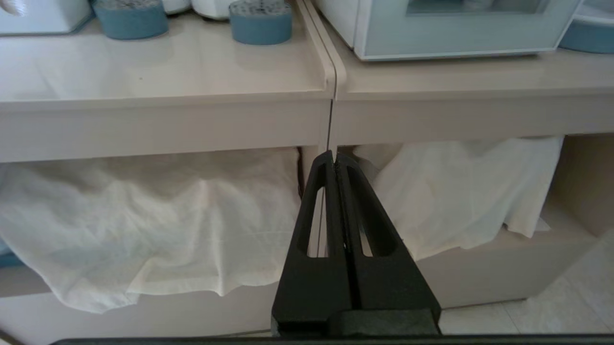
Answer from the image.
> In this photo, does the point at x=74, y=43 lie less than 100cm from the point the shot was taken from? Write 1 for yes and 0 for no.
1
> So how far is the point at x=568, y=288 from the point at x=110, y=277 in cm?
155.2
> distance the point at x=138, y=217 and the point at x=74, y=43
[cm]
36.4
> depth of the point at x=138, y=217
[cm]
70.1
